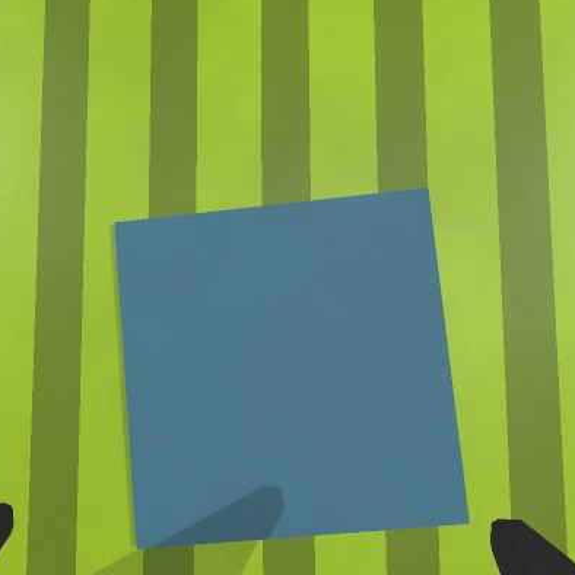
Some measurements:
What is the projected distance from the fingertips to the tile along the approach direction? Looks like 0.060 m.
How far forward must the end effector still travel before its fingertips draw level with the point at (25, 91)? 0.085 m forward.
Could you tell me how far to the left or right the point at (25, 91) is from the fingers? Just about 0.073 m to the left.
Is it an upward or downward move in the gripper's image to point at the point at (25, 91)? Nudge it up.
